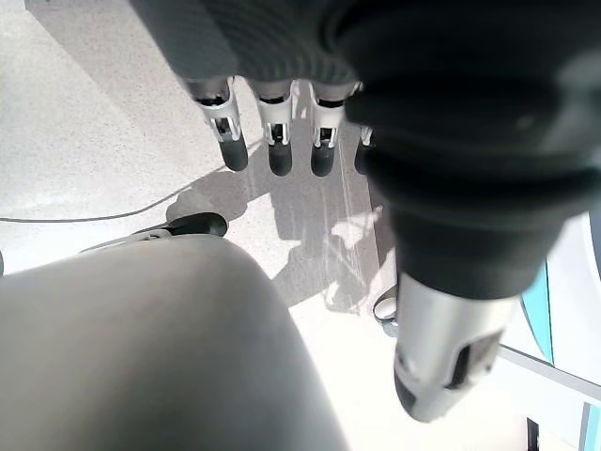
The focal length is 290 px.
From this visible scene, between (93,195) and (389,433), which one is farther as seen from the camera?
(389,433)

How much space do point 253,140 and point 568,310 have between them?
62.8 cm

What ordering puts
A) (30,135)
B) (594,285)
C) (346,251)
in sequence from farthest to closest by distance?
(346,251)
(30,135)
(594,285)

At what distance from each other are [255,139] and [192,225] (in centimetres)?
24.3

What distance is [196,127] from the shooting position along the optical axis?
1.994 ft

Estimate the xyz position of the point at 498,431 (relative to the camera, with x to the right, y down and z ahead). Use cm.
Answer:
(69.5, 63.4, 99.7)

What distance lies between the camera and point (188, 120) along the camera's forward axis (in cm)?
60.2

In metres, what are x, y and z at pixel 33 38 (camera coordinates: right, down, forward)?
(-0.467, -0.370, 0.507)

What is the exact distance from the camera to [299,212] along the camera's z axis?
0.699 metres

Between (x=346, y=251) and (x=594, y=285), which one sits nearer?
(x=594, y=285)

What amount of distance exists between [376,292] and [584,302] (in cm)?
44.4

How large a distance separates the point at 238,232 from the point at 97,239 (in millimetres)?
274

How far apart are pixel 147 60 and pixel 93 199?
29.3cm

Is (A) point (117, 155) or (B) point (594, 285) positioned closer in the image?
(B) point (594, 285)

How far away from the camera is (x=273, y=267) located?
68.7 centimetres

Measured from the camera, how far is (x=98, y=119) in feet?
1.806

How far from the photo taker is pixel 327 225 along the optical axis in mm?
724

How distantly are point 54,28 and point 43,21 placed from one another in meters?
0.019

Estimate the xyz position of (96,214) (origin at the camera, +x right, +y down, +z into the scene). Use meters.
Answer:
(-0.388, -0.065, 0.559)

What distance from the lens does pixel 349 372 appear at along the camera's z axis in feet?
2.550

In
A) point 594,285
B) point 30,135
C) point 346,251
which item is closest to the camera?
point 594,285

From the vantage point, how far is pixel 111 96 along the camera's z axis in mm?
555

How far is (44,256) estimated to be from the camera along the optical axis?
21.12 inches
